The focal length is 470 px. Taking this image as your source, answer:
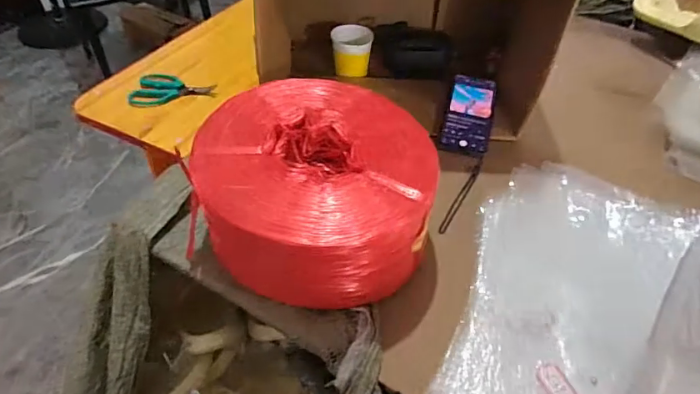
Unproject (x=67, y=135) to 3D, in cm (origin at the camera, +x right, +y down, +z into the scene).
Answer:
(-120.0, -26.0, 200.2)

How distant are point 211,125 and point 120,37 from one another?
2.295m

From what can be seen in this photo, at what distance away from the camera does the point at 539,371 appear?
0.452m

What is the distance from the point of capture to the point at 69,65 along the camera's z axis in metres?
2.360

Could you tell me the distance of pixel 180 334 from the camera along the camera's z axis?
2.235 ft

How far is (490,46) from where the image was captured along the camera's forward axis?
865 millimetres

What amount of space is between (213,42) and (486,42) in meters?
0.593

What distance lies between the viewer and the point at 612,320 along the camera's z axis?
0.499 m

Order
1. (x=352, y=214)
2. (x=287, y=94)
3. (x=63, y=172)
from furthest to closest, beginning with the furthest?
(x=63, y=172) → (x=287, y=94) → (x=352, y=214)

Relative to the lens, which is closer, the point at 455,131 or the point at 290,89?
the point at 290,89

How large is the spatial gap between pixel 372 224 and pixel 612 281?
0.283m

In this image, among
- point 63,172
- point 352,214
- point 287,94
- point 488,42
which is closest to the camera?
point 352,214

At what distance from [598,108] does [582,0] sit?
1.837 ft

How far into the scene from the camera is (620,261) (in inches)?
21.60

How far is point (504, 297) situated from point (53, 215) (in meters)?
1.636

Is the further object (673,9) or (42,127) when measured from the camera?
(42,127)

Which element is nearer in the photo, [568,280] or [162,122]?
[568,280]

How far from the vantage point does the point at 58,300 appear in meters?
1.390

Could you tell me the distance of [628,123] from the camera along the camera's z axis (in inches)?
30.47

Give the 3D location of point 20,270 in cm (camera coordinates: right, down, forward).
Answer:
(-101.7, 22.5, 145.6)

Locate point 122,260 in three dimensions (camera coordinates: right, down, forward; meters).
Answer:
(-0.298, 0.082, 0.617)

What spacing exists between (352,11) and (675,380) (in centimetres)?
77.7

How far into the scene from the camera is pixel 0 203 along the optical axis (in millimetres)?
1639
